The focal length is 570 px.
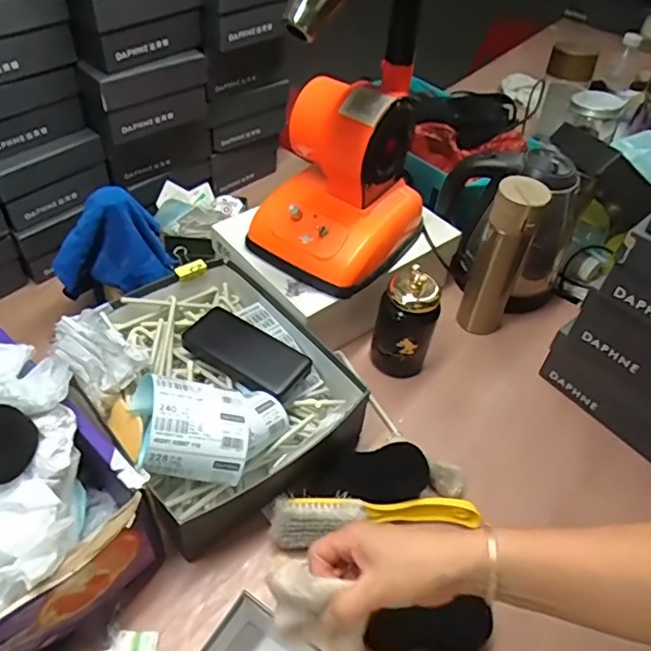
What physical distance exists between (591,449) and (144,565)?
22.30 inches

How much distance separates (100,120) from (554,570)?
75.8 centimetres

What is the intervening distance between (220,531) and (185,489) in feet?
0.195

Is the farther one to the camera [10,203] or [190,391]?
[10,203]

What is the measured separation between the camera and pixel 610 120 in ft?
3.487

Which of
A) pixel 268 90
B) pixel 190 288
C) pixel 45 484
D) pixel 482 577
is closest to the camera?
pixel 482 577

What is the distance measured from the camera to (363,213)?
73.0cm

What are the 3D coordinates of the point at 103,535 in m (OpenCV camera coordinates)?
(-0.189, 0.180, 0.488)

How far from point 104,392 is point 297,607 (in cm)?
36.4

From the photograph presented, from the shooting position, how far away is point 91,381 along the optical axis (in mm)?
656

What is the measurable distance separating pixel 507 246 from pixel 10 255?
691 mm

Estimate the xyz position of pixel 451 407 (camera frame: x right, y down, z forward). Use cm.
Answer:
(17.5, 11.4, 79.7)

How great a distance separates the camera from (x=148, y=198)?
2.919 ft

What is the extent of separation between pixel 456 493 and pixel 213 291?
429 mm

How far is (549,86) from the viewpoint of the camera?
106.9cm

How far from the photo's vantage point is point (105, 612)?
566mm

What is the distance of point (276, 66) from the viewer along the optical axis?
0.987 metres

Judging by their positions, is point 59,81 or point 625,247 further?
point 59,81

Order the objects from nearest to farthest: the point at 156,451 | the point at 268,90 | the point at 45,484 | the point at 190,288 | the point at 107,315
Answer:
1. the point at 45,484
2. the point at 156,451
3. the point at 107,315
4. the point at 190,288
5. the point at 268,90

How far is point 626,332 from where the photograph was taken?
652 millimetres

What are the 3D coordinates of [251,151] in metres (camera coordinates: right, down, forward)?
(-0.133, -0.313, 1.031)

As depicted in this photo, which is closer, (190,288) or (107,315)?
(107,315)

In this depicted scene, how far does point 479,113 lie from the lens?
1011 millimetres
